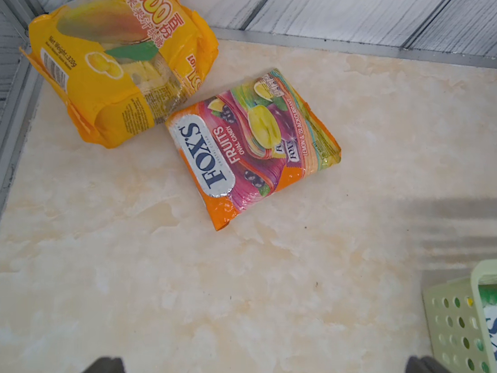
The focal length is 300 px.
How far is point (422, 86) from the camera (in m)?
0.391
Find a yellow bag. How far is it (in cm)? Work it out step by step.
Location: (124, 51)
Opposite edges: (60, 96), (188, 10)
Span in pixels = sqrt((188 - 60)**2 + (96 - 10)**2) = 154 px
True span ~ 15.5 cm
Distance from the camera = focal length * true span / span in pixels = 300 * 15.5 / 154 = 30.2 cm
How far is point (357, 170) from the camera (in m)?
0.347
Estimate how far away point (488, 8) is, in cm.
36.5
